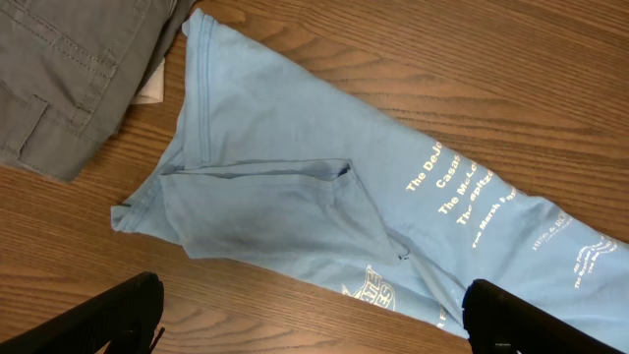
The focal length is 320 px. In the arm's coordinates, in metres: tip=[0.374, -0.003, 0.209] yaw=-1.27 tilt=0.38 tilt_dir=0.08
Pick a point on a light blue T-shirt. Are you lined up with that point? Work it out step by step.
Light blue T-shirt: pixel (298, 187)
Going straight down, the gripper lands at: (295, 194)
Gap right in the image: about 0.002 m
Gap up in the image: about 0.007 m
Image right, in the arm's axes = (cos(yaw), sin(yaw)) = (cos(-1.27), sin(-1.27)) = (0.296, -0.955)
Image up, in the arm's axes = (-sin(yaw), cos(yaw)) = (0.955, 0.296)
Move = gap right * image right + gap up * image up = 0.002 * (0.296, -0.955) + 0.007 * (0.955, 0.296) = (0.007, 0.000) m
Target = tip + move = (0.374, -0.003) + (0.007, 0.000) = (0.381, -0.003) m
Distance to move = sqrt(0.007^2 + 0.000^2) = 0.007 m
Lined up (within 0.02 m)? 0.007 < 0.02, so yes
